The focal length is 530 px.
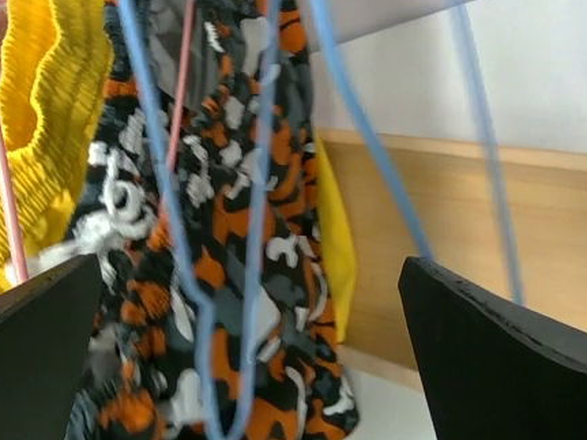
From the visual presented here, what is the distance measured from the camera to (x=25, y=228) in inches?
11.55

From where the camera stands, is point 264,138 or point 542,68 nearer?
point 264,138

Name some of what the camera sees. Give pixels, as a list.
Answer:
- empty blue hanger (206, 364)

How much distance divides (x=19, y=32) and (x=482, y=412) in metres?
0.324

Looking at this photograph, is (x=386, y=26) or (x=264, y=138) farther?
(x=386, y=26)

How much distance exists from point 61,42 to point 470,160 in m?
0.398

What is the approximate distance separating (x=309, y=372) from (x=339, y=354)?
106 millimetres

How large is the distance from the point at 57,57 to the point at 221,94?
0.105m

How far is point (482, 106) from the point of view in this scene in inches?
23.60

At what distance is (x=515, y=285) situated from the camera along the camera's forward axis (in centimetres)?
52.3

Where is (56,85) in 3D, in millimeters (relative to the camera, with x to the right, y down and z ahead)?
(-141, -80, 304)

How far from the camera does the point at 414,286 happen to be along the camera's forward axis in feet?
0.483

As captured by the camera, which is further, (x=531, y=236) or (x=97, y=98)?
(x=531, y=236)

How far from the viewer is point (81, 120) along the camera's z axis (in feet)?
1.059

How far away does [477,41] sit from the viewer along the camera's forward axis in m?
0.633

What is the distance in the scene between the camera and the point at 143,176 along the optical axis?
24.6 centimetres

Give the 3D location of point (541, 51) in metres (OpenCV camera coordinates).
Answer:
(0.270, -0.184, 0.597)

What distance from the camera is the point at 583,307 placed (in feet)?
1.617
